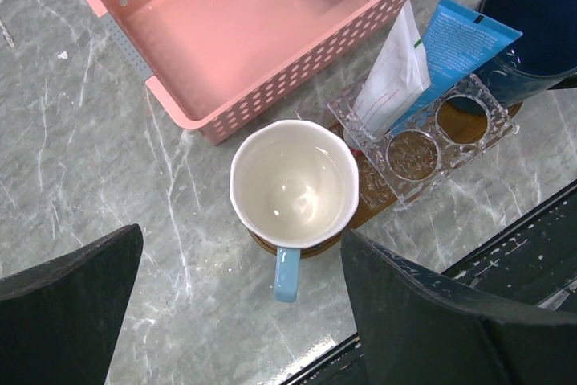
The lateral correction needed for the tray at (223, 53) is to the left.
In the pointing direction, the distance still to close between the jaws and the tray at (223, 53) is 29 cm.
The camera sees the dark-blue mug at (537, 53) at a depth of 30 cm.
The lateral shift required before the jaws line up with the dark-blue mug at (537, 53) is 25 cm right.
